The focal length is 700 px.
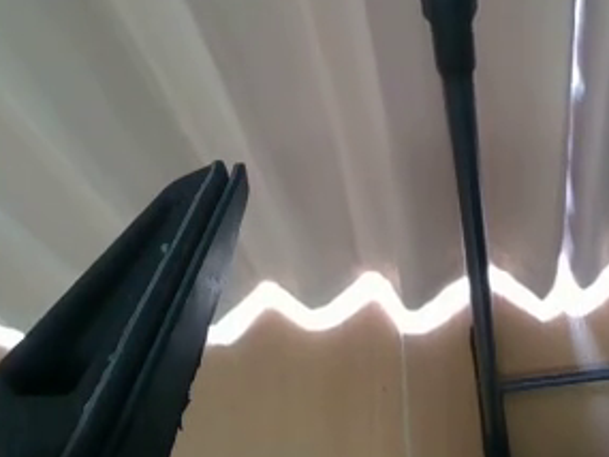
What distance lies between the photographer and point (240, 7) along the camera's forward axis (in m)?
0.635

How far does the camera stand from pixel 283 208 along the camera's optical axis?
0.877 meters

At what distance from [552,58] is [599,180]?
200 millimetres

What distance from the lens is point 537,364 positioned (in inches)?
40.76

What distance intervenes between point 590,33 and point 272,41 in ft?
0.969

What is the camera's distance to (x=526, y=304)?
3.344 feet

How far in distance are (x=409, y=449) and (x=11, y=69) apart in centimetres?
70.2

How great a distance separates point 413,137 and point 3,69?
0.403 meters

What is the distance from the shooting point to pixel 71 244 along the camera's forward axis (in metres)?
0.952

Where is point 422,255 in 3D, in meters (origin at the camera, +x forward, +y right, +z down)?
(0.948, 0.162, 0.037)

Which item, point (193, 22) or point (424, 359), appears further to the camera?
point (424, 359)

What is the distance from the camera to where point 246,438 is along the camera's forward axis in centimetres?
110.6

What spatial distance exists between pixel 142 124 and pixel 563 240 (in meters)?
0.521

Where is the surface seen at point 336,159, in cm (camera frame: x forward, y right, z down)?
(78.3, 3.8, -7.7)

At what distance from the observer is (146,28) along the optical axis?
25.78 inches

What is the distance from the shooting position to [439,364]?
1.077 meters

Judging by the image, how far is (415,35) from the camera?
65.8cm

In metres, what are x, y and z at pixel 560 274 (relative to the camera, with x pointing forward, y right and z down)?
(0.949, 0.362, 0.066)

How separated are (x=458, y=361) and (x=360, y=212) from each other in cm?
35.2

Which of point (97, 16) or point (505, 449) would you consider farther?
point (505, 449)

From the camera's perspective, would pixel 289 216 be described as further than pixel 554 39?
Yes
